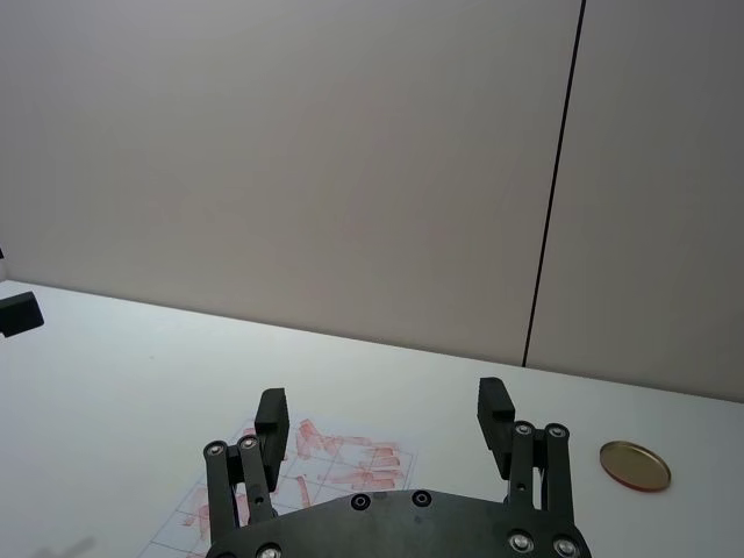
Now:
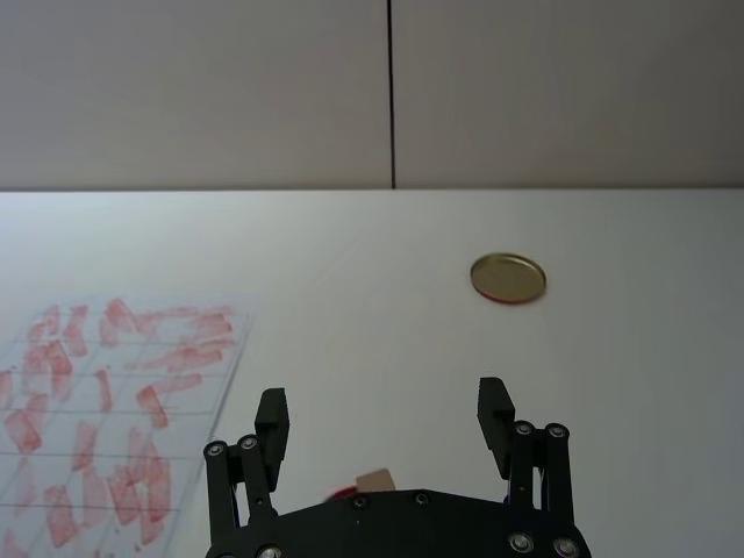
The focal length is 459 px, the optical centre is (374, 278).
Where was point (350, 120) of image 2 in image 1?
[498, 307]
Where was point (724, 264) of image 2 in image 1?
out of view
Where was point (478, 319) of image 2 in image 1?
[609, 497]
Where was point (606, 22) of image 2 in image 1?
[721, 267]
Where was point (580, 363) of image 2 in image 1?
out of view
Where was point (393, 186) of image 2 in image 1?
[524, 364]
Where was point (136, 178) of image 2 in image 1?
[318, 322]
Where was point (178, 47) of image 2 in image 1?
[381, 239]
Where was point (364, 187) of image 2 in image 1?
[499, 360]
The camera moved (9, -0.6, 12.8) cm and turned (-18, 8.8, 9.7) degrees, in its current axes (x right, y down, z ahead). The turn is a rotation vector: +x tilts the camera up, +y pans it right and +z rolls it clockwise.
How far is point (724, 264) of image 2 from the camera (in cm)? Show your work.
In image 1: out of view, so can't triangulate
Estimated depth ≈ 43.4 cm
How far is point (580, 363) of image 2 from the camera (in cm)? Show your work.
In image 1: out of view, so can't triangulate
Estimated depth ≈ 35.1 cm
